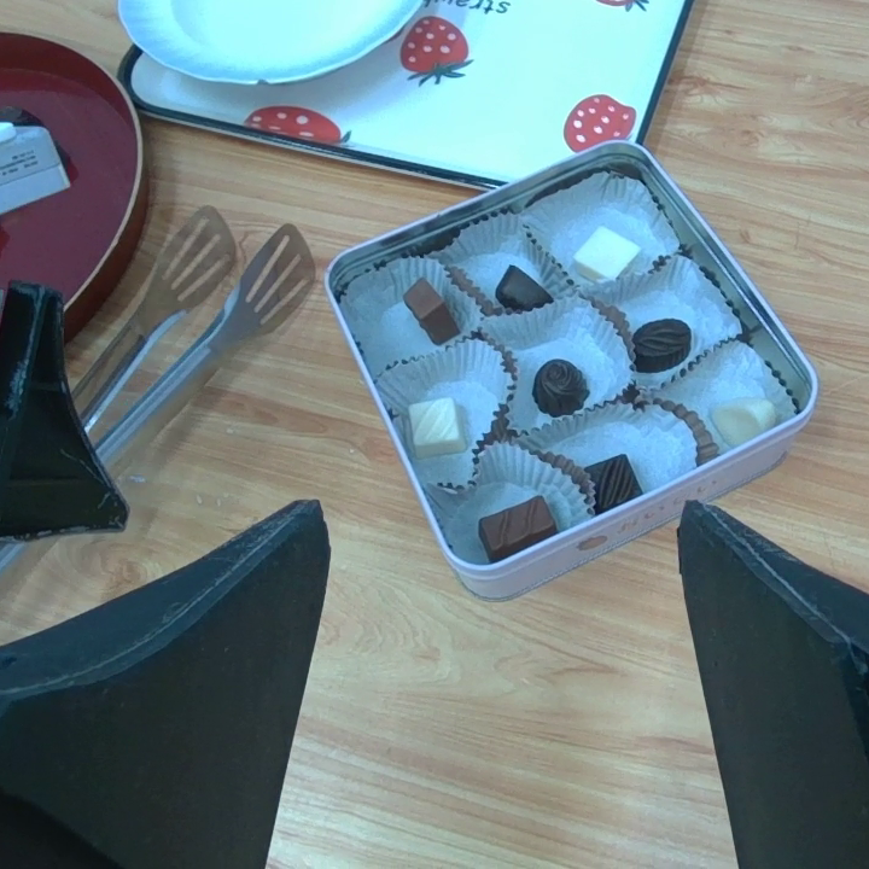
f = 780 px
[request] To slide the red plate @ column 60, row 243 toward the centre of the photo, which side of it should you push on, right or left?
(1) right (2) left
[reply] 2
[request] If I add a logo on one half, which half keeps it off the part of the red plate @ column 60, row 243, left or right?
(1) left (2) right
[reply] 2
